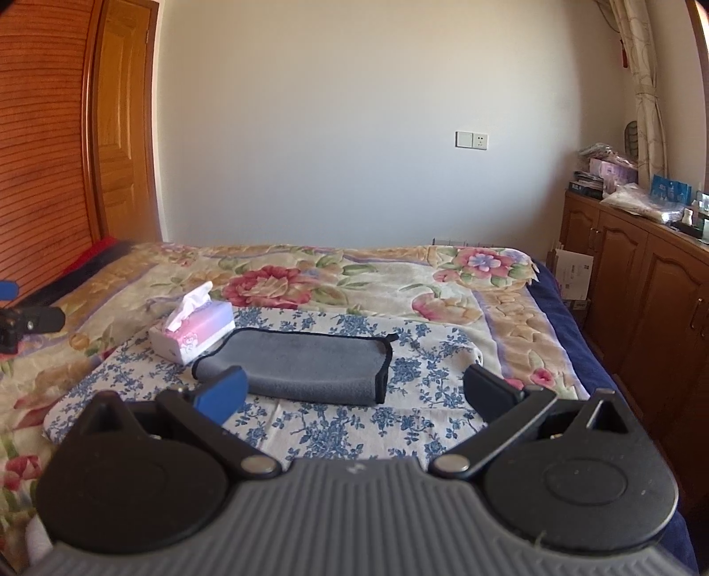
Prompt: how far apart point (119, 248) and point (204, 227)
Give it in centimeters. Format: JSON
Response: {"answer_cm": 91.7}

Prompt: Estimate how far point (379, 75) lies from point (291, 69) in the physical scene. Give it in centimeters. Format: JSON
Response: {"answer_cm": 43.7}

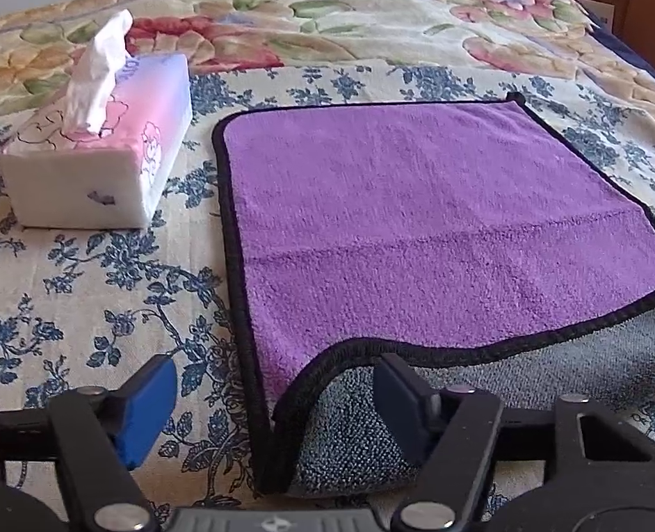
Prompt: how far apart point (593, 139) and point (241, 401)
Give it in centimeters. Format: JSON
Response: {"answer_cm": 36.0}

Prompt: Estimate how far point (55, 135) lies from point (354, 191) in the physical scene. Give it in centimeters. Format: JSON
Response: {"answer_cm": 16.9}

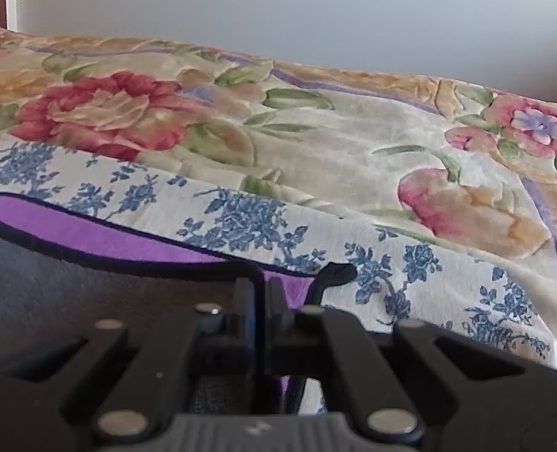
Prompt: how far apart point (469, 295) and point (137, 276)
Give it in centimeters. Format: JSON
Response: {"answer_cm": 21.4}

Prompt: Estimate how far point (205, 259) lies from point (257, 89) in the physical scene. Give it in centimeters. Format: JSON
Response: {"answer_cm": 37.5}

